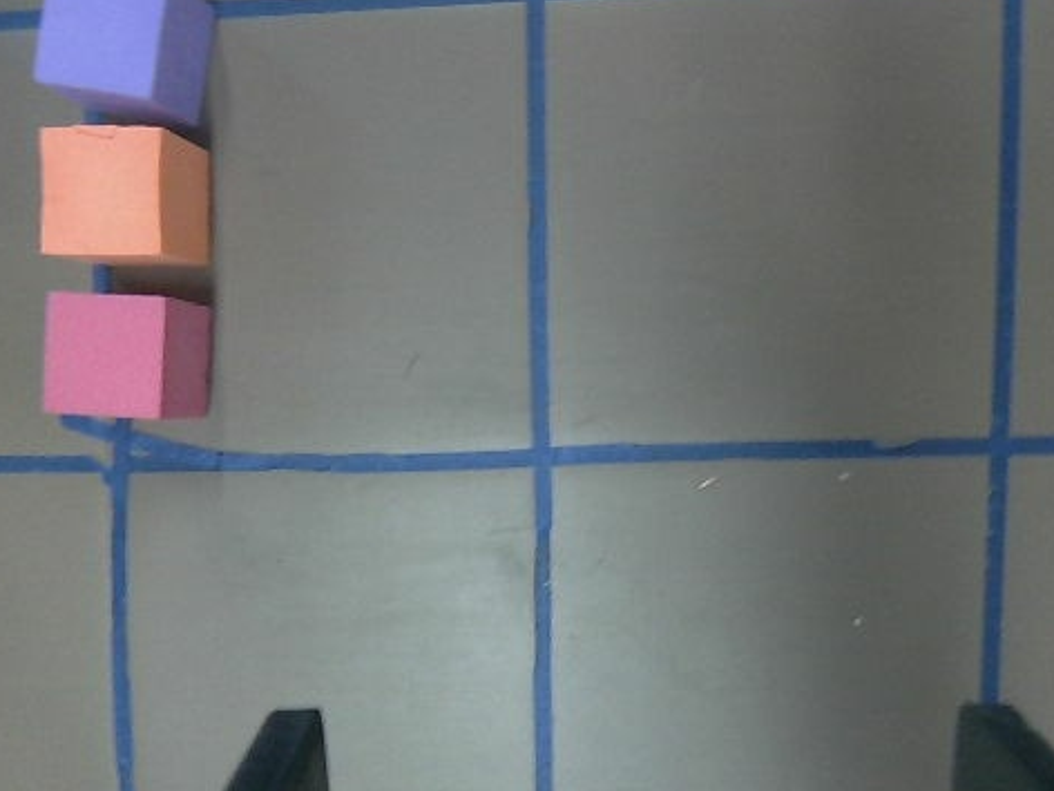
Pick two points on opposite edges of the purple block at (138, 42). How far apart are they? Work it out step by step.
True size ≈ 7.7 cm
Edges: (42, 29), (207, 52)
Size in pixels = √((207 − 42)² + (52 − 29)²) = 167 px
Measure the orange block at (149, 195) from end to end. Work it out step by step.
True size ≈ 7.8 cm
Edges: (43, 195), (208, 195)
Size in pixels = 208 − 43 = 165 px
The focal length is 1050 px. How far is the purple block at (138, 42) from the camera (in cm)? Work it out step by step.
Distance = focal length × true size ÷ size in pixels = 1050 × 7.7 ÷ 167 = 48.4 cm
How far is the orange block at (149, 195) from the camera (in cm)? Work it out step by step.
Distance = focal length × true size ÷ size in pixels = 1050 × 7.8 ÷ 165 = 49.6 cm
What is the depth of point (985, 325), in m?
0.537
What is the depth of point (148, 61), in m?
0.489
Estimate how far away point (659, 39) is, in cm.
53.3
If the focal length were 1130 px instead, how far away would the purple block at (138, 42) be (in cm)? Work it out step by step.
Distance = focal length × true size ÷ size in pixels = 1130 × 7.7 ÷ 167 = 52.1 cm
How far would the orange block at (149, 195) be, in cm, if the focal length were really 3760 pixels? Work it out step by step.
Distance = focal length × true size ÷ size in pixels = 3760 × 7.8 ÷ 165 = 177.7 cm
